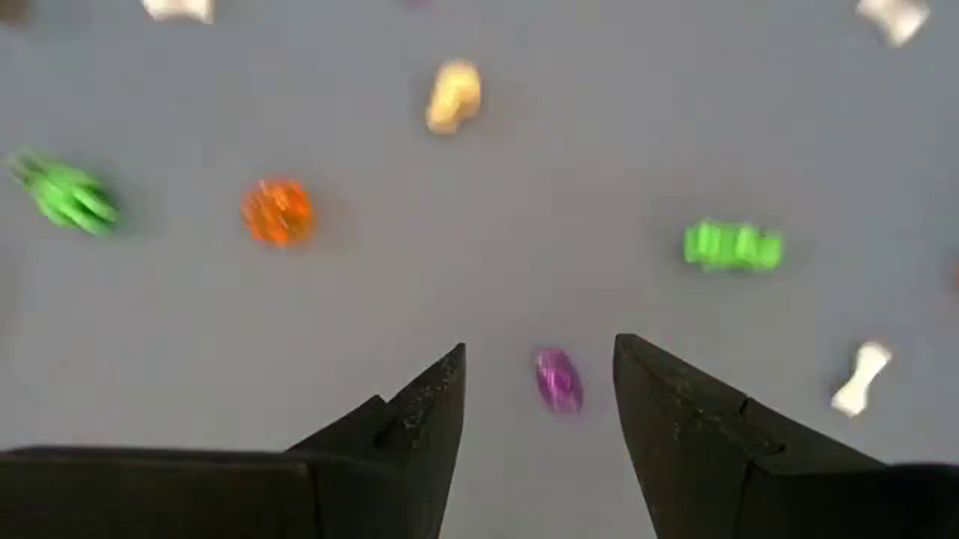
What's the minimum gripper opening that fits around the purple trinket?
15 mm.
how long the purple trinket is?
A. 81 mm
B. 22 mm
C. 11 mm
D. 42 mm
B
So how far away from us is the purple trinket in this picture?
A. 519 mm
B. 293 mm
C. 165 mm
C
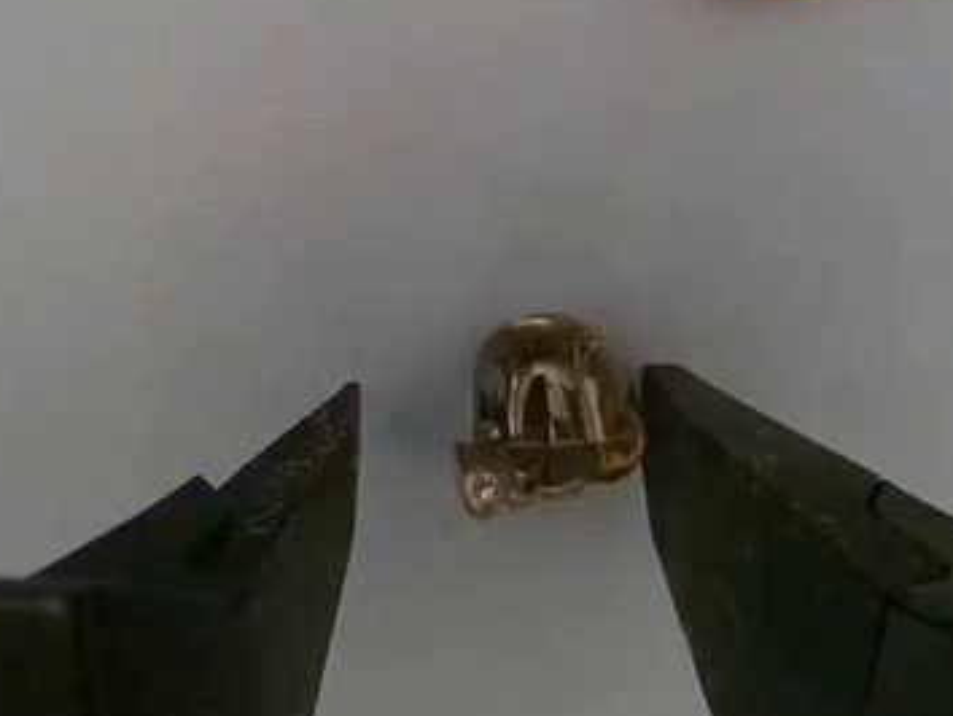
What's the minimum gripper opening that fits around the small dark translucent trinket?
19 mm.
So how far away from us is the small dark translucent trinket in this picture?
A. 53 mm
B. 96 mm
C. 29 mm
B
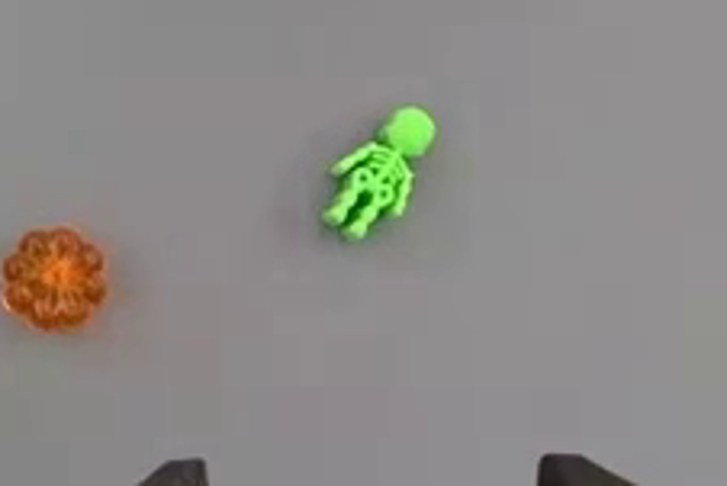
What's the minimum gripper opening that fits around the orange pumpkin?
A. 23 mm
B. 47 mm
A
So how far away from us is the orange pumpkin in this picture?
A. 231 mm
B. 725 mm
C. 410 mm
A
